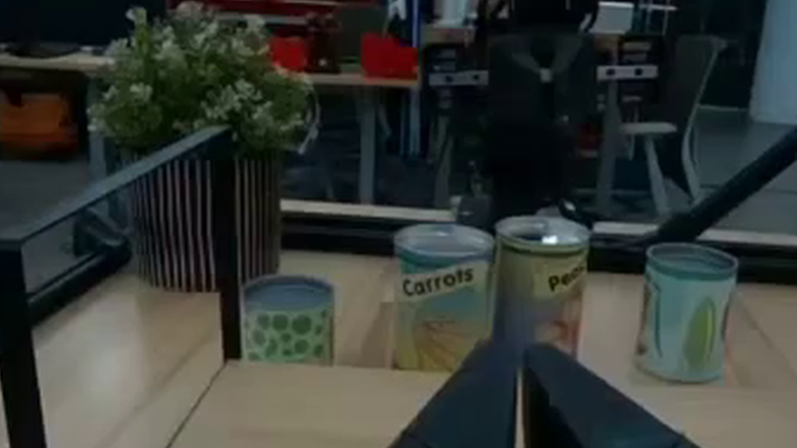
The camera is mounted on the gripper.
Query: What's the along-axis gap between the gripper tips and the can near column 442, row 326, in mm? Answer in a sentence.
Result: The fingertips would draw even with the can near column 442, row 326 after a forward move of 374 millimeters.
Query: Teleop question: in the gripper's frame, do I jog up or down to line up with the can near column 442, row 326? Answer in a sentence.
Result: In gripper coordinates, the vertical direction toward the can near column 442, row 326 is down.
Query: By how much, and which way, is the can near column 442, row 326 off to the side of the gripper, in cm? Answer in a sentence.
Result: Centering the tool tip on the can near column 442, row 326 calls for a sideways translation of 2.4 centimeters to the left.
